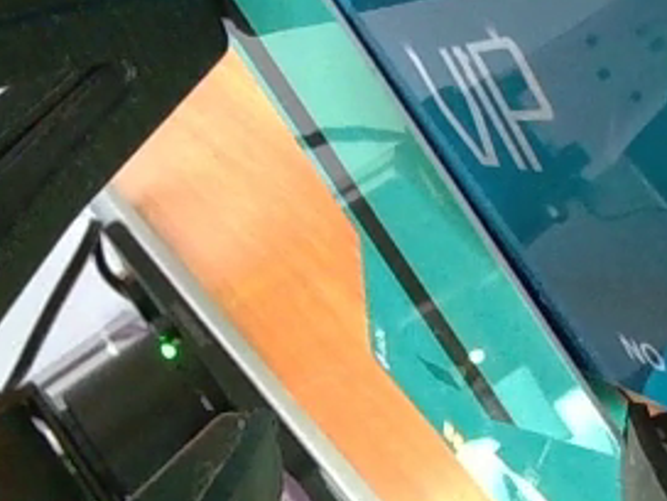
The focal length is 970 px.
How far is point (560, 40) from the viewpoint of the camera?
5.9 cm

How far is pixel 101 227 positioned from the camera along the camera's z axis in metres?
0.538

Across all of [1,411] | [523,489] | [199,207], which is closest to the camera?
[523,489]

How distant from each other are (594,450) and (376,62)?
52 mm

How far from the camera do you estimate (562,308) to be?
87 millimetres

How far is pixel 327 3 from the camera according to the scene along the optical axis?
91 mm

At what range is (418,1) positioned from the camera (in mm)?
73

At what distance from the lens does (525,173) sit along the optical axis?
7.6cm

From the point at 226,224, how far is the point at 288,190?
0.085 m

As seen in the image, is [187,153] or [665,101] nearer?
[665,101]

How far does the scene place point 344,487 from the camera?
38.6 cm

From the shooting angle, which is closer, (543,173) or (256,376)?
(543,173)

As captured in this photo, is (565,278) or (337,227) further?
(337,227)

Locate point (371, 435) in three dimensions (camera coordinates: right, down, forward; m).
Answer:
(0.011, 0.047, 0.260)

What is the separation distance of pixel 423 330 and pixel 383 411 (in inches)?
3.06

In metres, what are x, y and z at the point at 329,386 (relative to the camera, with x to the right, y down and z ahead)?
(0.000, 0.036, 0.266)

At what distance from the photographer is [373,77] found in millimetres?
95

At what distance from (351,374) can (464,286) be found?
0.390 feet

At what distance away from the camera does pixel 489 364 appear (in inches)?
4.88

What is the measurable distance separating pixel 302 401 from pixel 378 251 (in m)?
0.217

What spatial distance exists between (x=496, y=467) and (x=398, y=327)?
2.7 centimetres

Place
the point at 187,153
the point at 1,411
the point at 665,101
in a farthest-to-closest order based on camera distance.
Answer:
1. the point at 1,411
2. the point at 187,153
3. the point at 665,101

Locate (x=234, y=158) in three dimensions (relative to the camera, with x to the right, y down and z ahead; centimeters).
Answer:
(-1.9, -1.8, 19.2)
